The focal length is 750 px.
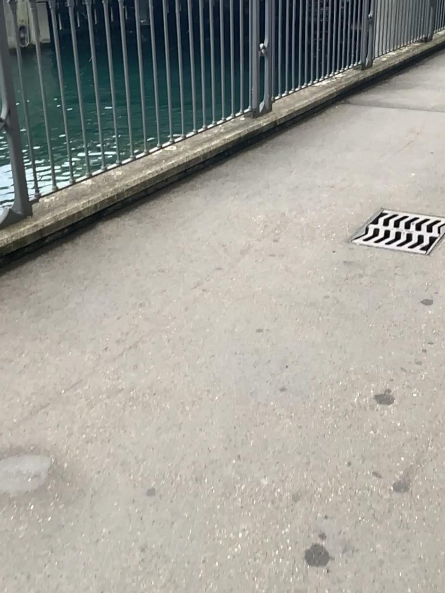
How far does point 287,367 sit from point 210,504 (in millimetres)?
698

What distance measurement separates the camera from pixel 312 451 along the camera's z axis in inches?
83.6

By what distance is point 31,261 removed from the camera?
3.42m

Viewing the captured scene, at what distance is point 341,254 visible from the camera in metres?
3.42

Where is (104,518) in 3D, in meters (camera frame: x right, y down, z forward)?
(-0.29, 0.54, 1.91)

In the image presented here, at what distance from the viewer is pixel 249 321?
2.84 m

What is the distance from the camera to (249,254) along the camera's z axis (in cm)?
343

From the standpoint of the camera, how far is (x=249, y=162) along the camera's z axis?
4808 millimetres

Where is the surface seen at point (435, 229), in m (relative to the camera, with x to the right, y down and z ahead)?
(1.06, -0.33, 3.68)

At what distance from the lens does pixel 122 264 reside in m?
3.36

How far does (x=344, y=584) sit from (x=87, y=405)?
3.25 feet

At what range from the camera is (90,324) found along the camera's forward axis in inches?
112

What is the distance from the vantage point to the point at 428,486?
1.98 metres

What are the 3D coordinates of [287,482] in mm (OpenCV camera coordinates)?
(172, 485, 2010)

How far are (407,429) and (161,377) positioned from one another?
80 cm
